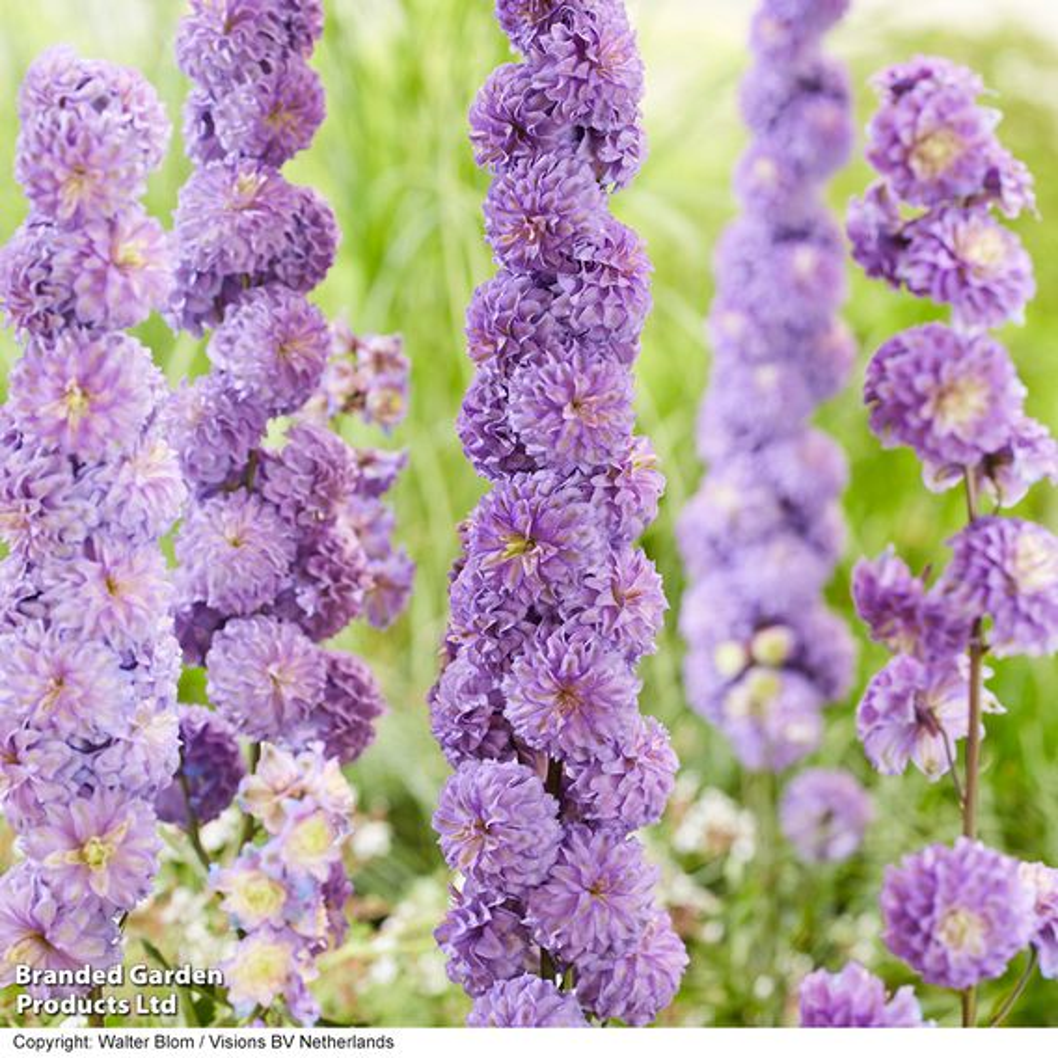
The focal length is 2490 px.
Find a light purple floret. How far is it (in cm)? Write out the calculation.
Location: (958, 913)
Edge pixels: (881, 908), (1034, 919)
Size in the image = √((1034 - 881)² + (919 - 908)²) = 153 px
True size ≈ 6.0 cm
Distance from the camera = focal length × true size / size in the image = 2490 × 6.0 / 153 = 97.6 cm
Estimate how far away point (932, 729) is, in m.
1.040
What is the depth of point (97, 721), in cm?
101.2
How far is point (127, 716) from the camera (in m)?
1.023
